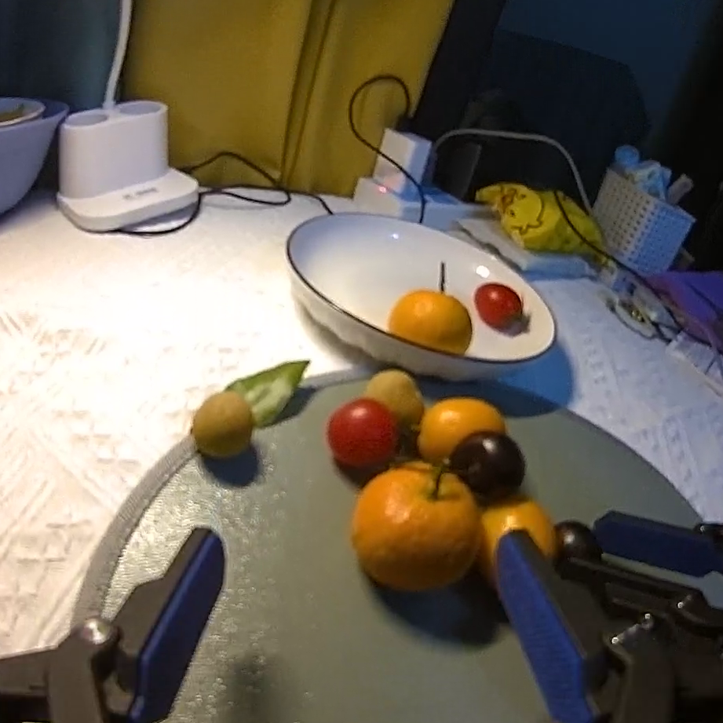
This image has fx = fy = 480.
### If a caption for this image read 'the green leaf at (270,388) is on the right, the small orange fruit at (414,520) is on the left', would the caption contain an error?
Yes

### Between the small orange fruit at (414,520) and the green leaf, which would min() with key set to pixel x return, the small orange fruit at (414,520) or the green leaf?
The green leaf

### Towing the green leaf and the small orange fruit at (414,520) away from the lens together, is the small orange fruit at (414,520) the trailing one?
Yes

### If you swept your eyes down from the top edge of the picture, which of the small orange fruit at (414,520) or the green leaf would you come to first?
The green leaf

